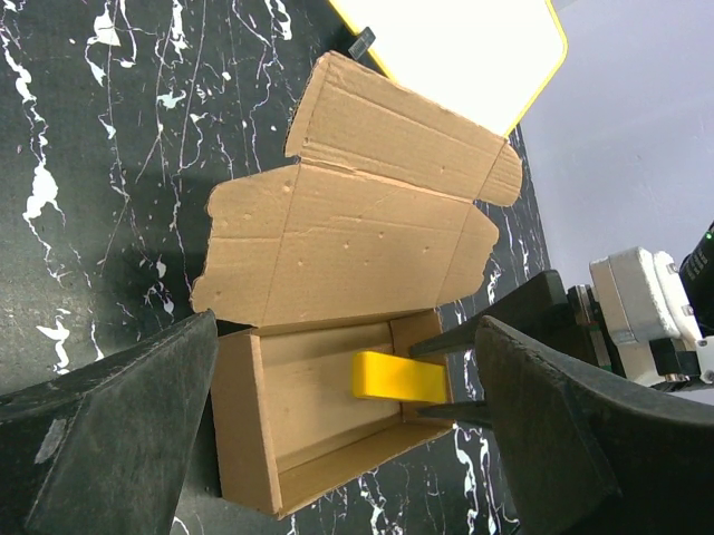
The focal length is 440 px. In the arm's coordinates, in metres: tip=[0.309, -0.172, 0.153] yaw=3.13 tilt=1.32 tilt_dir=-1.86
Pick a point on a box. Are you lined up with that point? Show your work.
Box: pixel (338, 247)
Spot straight below the gripper: (158, 358)
Gap right in the picture ≈ 0.058 m
Gap up in the picture ≈ 0.062 m
Picture right, in the arm's axes = (cos(yaw), sin(yaw)) = (cos(3.13), sin(3.13)) = (-1.000, 0.012)
Picture up, in the arm's axes = (-sin(yaw), cos(yaw)) = (-0.012, -1.000)
Move = gap right * picture right + gap up * picture up = 0.058 * (-1.000, 0.012) + 0.062 * (-0.012, -1.000) = (-0.059, -0.061) m
Target = tip + move = (0.309, -0.172) + (-0.059, -0.061) = (0.250, -0.233) m
Length of the move = sqrt((-0.059)^2 + (-0.061)^2) = 0.085 m
Lined up (within 0.02 m)? 0.085 >= 0.02, so no
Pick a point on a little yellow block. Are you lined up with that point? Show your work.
Little yellow block: pixel (383, 376)
Spot straight below the gripper: (158, 358)
Gap right in the picture ≈ 0.128 m
Gap up in the picture ≈ -0.003 m
Picture right, in the arm's axes = (cos(yaw), sin(yaw)) = (cos(3.13), sin(3.13)) = (-1.000, 0.012)
Picture up, in the arm's axes = (-sin(yaw), cos(yaw)) = (-0.012, -1.000)
Move = gap right * picture right + gap up * picture up = 0.128 * (-1.000, 0.012) + (-0.003) * (-0.012, -1.000) = (-0.128, 0.005) m
Target = tip + move = (0.309, -0.172) + (-0.128, 0.005) = (0.181, -0.167) m
Length of the move = sqrt((-0.128)^2 + 0.005^2) = 0.128 m
Lined up (within 0.02 m)? 0.128 >= 0.02, so no
